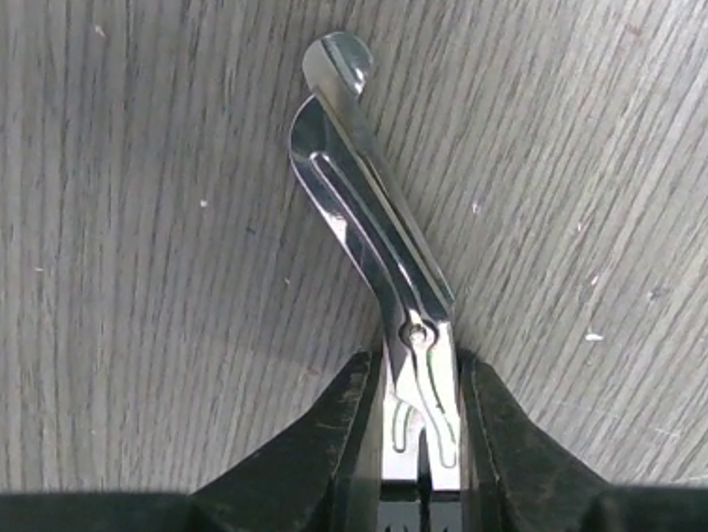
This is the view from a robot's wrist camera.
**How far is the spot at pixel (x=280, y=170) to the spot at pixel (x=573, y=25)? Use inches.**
about 2.1in

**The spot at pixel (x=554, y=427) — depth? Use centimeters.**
about 15.4cm

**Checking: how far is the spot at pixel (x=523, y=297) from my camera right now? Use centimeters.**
about 13.9cm

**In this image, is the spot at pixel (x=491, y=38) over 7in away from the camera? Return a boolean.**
false

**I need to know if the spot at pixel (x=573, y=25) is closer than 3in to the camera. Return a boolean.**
false

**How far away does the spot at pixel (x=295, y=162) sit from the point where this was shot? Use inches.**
about 5.0in

